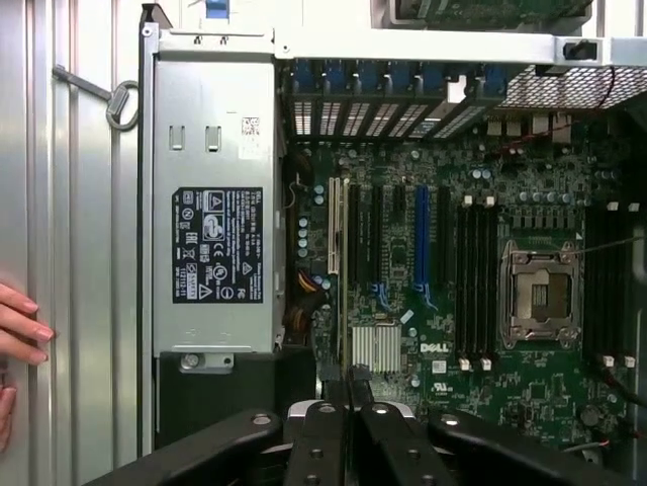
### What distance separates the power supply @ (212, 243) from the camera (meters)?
Around 0.220 m

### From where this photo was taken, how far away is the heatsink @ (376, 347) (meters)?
Around 0.363 m

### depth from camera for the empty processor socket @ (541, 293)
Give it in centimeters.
Around 37.3 cm

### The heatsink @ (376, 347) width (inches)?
Around 1.8 in

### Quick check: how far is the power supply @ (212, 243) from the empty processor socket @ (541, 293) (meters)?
Around 0.311 m

